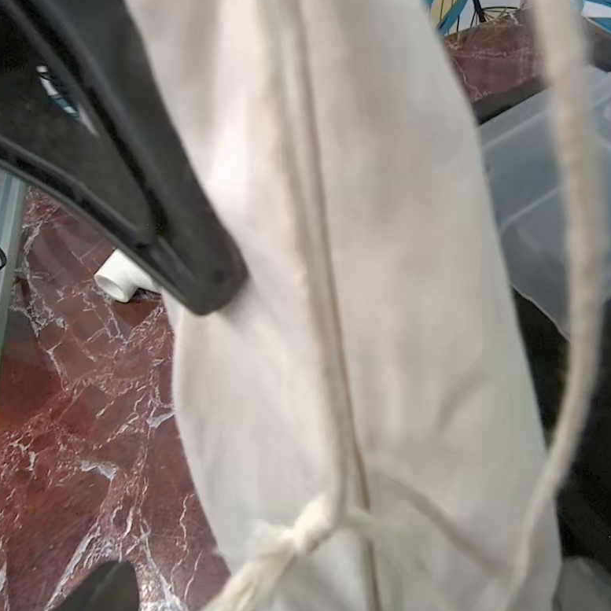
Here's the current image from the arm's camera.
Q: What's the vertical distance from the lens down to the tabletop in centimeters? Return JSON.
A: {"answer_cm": 32.0}
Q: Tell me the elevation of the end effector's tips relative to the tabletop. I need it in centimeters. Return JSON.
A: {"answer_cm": 21.7}
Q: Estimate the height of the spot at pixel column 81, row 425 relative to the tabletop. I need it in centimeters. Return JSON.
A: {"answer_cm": 0.0}
